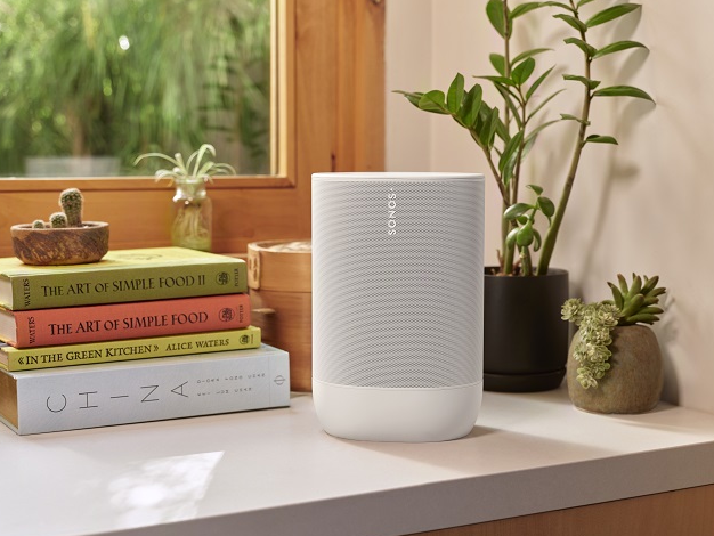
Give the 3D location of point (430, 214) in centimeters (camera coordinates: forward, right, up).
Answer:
(98, 7, 5)

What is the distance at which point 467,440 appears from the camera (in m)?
1.01

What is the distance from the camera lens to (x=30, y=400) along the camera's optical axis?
1.04 meters

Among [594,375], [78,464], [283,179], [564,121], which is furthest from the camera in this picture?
[283,179]

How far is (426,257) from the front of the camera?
38.8 inches

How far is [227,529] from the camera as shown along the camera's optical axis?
80cm

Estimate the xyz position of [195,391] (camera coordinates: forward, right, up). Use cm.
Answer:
(111, -17, -13)

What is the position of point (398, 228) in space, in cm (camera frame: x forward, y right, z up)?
(98, 4, 4)

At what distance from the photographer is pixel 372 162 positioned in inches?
61.5

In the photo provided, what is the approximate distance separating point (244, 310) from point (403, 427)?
27cm

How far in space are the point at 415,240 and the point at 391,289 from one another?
0.17 ft

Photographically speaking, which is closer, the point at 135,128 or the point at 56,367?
the point at 56,367

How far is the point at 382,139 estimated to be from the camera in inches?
61.7

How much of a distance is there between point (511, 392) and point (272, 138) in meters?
0.59

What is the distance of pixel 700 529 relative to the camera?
3.32ft

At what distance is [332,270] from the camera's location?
1011mm

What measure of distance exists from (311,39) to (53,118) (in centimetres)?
39

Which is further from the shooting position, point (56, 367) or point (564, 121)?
point (564, 121)

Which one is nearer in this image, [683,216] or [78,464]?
[78,464]

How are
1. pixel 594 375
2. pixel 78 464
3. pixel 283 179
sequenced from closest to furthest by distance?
pixel 78 464 < pixel 594 375 < pixel 283 179

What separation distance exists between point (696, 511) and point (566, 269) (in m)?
0.39

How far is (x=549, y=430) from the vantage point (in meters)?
1.05

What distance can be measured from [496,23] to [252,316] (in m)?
0.47
